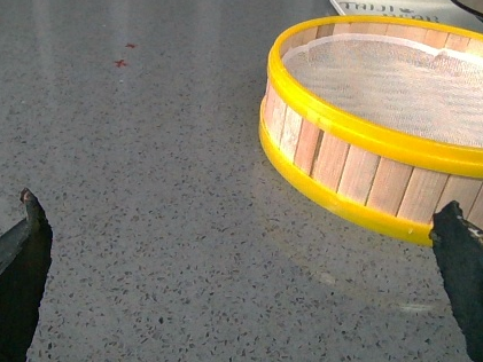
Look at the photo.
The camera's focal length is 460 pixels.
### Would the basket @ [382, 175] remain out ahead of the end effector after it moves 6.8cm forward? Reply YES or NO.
YES

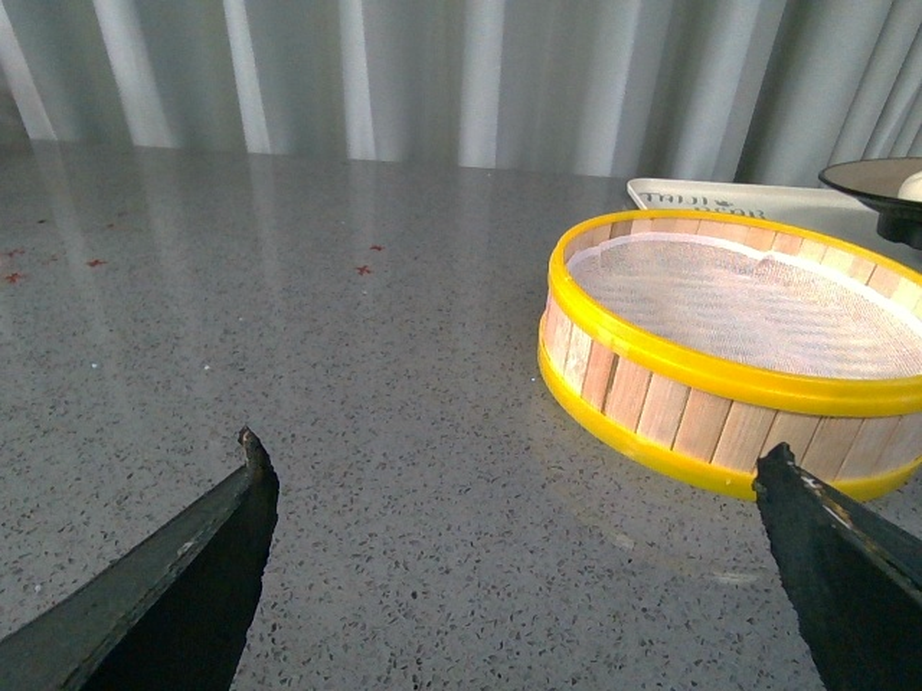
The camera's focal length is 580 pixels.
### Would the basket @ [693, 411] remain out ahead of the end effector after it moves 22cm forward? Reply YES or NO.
NO

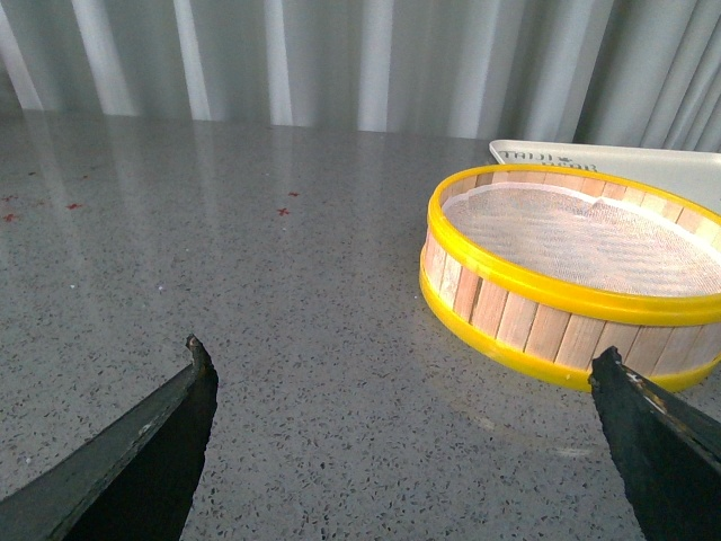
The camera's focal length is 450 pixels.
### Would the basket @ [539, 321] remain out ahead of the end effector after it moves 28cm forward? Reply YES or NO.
NO

